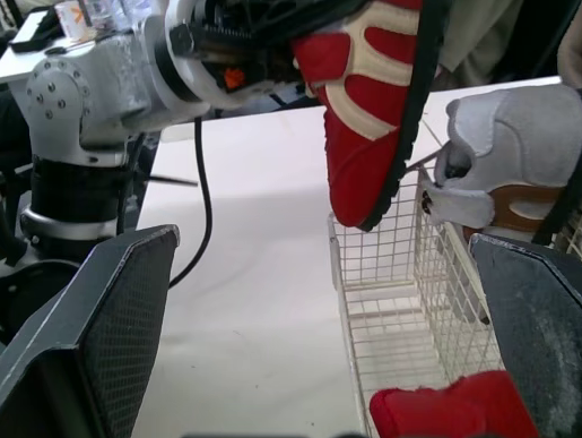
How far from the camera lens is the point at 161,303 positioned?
88 millimetres

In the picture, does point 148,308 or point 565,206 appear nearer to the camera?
point 148,308

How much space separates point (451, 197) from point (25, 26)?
141.6 centimetres

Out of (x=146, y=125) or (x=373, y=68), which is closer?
(x=373, y=68)

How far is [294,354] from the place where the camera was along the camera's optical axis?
332mm

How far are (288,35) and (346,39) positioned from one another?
0.025 meters

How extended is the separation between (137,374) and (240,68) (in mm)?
162

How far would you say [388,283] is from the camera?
36.5 cm

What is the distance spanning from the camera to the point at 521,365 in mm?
78

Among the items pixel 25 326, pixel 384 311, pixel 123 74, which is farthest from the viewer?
pixel 384 311

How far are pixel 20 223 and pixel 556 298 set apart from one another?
0.319 meters

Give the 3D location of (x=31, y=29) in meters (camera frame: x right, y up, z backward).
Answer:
(-0.703, 0.511, -1.190)

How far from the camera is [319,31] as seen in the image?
0.563 ft

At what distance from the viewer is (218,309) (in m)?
0.378

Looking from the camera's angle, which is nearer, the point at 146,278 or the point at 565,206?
the point at 146,278

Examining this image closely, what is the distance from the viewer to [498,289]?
8.9 cm

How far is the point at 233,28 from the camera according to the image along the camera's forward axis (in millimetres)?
186

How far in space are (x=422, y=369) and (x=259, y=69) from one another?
22.8 centimetres

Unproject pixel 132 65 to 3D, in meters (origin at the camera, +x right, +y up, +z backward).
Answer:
(-0.088, 0.085, -0.245)

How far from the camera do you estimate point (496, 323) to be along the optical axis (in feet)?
0.290

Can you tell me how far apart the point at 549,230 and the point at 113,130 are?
0.249 m

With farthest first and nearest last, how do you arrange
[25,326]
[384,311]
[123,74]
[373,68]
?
[384,311]
[123,74]
[373,68]
[25,326]

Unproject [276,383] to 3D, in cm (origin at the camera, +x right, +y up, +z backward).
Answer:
(-1.1, -11.9, -31.6)
